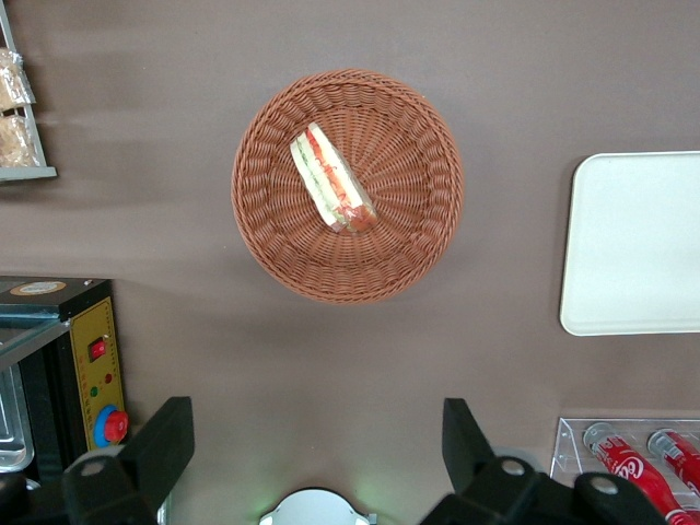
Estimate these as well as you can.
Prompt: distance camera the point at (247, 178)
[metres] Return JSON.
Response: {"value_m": 0.541}

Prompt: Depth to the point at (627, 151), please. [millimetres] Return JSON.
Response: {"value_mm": 575}

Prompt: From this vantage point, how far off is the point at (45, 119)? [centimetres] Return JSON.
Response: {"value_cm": 56.4}

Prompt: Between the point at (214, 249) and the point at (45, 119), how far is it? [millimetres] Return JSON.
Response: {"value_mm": 278}

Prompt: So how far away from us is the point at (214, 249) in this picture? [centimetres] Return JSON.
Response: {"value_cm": 61.0}

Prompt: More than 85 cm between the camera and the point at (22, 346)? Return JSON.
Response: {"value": false}

